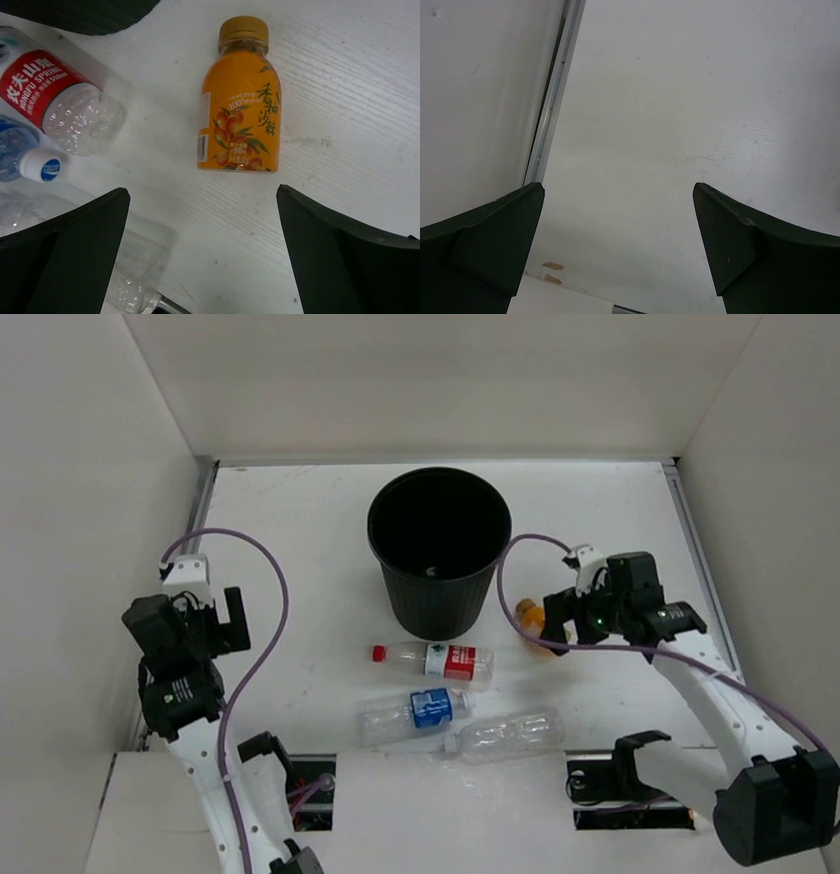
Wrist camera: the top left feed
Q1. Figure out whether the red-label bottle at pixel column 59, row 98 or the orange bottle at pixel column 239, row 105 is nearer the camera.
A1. The orange bottle

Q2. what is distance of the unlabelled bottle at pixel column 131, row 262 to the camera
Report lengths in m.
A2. 0.297 m

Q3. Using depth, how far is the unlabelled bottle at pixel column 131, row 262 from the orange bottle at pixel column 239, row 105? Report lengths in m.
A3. 0.226 m

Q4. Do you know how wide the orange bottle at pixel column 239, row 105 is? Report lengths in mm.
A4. 60 mm

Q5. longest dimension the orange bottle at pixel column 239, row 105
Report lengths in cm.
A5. 11.7 cm

